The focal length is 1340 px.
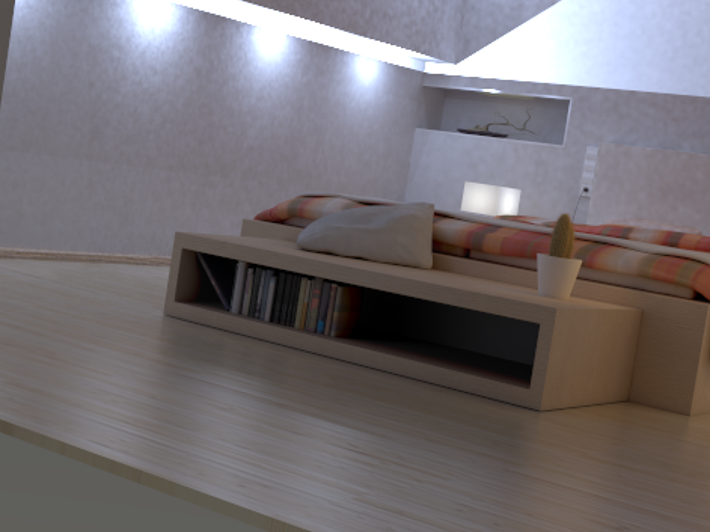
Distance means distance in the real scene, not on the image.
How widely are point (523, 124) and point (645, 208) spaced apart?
3.51 ft

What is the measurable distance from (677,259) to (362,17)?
10.9ft

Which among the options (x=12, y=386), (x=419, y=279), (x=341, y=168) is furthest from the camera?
(x=341, y=168)

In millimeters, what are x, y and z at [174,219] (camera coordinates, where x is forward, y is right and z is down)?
(6765, -922, -238)

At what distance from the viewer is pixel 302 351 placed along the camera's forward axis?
14.5 feet

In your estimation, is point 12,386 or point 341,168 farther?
point 341,168

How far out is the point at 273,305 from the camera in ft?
15.1

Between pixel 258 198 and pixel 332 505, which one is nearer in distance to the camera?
pixel 332 505

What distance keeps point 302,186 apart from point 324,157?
0.25 m

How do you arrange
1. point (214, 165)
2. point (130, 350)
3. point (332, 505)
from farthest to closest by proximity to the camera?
point (214, 165)
point (130, 350)
point (332, 505)

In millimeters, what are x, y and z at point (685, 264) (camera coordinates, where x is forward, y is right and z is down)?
(4552, 1089, -7)

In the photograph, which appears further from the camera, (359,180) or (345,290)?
(359,180)

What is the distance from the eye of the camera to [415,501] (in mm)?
2600

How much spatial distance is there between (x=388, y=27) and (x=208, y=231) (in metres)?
1.67

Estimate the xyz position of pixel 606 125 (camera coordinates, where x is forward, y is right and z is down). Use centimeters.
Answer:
(782, 144, -81)

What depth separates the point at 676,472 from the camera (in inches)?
132

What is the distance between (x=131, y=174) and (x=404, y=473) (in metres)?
3.92

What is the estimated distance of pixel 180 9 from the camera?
6541 millimetres

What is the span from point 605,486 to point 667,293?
65.1 inches

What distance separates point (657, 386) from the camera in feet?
14.6

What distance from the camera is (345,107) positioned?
7.85 meters

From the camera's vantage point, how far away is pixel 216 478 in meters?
2.51

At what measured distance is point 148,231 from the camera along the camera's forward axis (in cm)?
662
